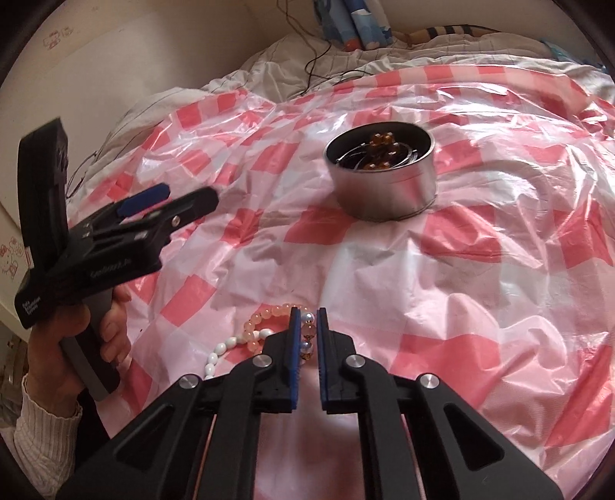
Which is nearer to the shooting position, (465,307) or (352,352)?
(352,352)

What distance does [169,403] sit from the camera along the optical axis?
5.5cm

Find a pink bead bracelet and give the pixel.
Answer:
(265, 314)

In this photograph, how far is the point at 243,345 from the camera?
0.520ft

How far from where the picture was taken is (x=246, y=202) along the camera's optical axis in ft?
0.924

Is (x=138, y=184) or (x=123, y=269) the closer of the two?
(x=123, y=269)

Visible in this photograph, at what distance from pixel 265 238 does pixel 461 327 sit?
0.182 meters

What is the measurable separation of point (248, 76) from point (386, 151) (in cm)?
62.5

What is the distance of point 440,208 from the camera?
0.520 ft

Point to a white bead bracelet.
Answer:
(219, 354)

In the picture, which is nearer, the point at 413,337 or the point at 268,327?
the point at 413,337

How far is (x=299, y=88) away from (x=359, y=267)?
73.5cm

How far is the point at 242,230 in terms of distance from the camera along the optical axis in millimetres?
266

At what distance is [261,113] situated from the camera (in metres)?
0.505

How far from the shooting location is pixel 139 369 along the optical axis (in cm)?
15.9

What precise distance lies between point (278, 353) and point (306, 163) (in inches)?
9.42

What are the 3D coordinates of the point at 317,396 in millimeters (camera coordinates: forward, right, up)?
(109, 5, -73)

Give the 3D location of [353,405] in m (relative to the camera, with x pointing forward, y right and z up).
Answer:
(0.067, 0.015, -0.049)

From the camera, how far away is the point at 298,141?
0.968 ft
